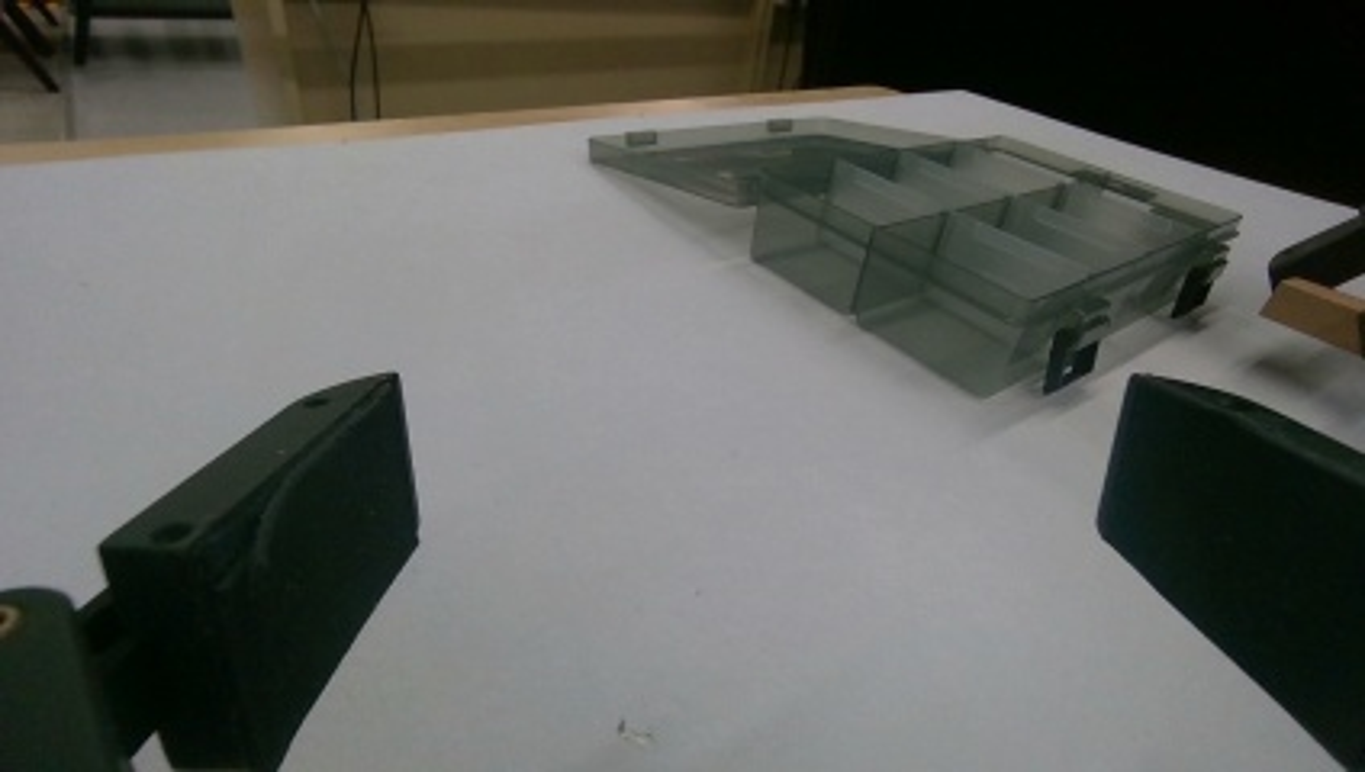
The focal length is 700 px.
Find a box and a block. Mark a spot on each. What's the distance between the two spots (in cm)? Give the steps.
Box: pixel (964, 242), depth ≈ 28.0 cm
Block: pixel (1318, 310), depth ≈ 26.3 cm
Difference in the image plane ≈ 13.1 cm
Depth difference = 28.0 - 26.3 = 1.7 cm
Distance = √(difference in the image plane² + depth difference²) = √(13.1² + 1.7²) = 13.2 cm
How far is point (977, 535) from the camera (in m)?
0.19
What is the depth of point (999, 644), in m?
0.16
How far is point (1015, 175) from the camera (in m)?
0.35
